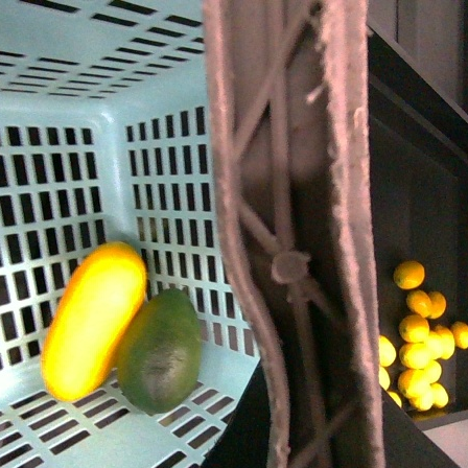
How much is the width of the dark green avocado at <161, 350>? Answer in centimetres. 5.7 cm
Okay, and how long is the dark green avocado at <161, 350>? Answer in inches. 3.6 in
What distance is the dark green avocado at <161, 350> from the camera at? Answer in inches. 11.1 in
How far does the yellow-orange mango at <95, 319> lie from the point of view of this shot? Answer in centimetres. 27.7 cm
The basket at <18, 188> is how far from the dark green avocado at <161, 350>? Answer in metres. 0.147 m
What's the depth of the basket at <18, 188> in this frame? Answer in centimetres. 28.1 cm
